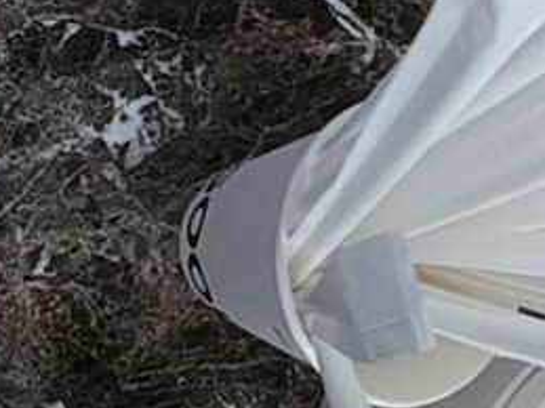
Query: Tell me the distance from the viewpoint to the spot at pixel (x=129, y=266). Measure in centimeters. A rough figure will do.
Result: Close to 27 cm.
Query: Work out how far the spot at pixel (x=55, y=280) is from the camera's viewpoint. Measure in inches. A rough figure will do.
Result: Approximately 10 in.
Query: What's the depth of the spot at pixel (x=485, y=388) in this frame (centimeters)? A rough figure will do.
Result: I'd estimate 22 cm.
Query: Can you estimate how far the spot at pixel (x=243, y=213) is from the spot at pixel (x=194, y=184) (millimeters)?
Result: My estimate is 74 mm.
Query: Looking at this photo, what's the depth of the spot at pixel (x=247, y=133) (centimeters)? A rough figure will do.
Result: Somewhere near 30 cm.
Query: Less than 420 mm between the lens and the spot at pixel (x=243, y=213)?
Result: yes
